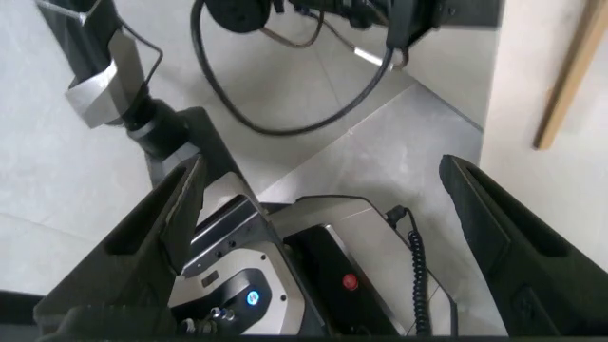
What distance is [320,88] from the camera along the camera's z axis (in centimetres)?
82.6

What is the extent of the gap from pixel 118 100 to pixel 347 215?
465 millimetres

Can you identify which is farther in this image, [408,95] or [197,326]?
[408,95]

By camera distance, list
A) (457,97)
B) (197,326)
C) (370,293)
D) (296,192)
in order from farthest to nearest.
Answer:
(296,192)
(457,97)
(370,293)
(197,326)

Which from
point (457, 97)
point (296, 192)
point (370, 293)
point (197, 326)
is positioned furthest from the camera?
point (296, 192)

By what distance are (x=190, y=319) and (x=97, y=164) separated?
0.513 m

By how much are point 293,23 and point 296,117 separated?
0.262 m

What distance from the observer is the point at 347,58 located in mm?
788

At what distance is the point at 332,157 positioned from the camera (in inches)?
41.13

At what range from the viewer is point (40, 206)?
29.98 inches

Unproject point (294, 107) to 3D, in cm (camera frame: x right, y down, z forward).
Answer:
(-2.2, -16.7, 84.0)

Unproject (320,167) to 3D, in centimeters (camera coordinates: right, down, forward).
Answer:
(5.9, -0.9, 105.7)

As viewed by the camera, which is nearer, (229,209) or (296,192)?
(229,209)

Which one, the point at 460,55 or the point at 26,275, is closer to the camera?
the point at 460,55

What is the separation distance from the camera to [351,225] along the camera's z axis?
0.654 meters

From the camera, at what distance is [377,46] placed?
2.626ft

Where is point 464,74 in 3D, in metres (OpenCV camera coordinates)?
(0.354, -0.211, 0.687)

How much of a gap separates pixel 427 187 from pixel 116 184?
81.4 centimetres

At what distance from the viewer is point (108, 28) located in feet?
1.252

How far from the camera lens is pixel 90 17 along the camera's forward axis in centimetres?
35.0

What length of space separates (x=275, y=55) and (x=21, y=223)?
0.752 meters

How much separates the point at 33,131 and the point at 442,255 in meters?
0.927

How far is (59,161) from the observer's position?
0.691 m
